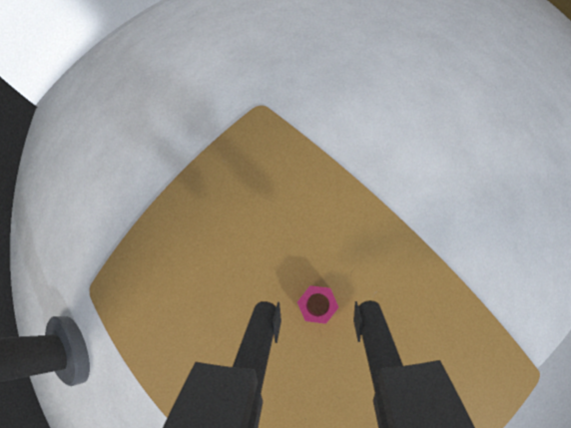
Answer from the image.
1. Along the tool's pointing axis, how far past the tip is the nut located at <314, 317>? Tell me briefly.
That'd be 0.030 meters.
2. How far is point <269, 64> from the fingertips, broken down into sideways, up-down and forward-back? Tell me briefly.
Move 0.056 meters left, 0.196 meters up and 0.178 meters forward.
3. Which way is point <445, 342> from the fingertips, left or right, and how far? Tell me briefly.
0.105 meters right, roughly.
4. gripper has to go right for point <279, 395>?
nope
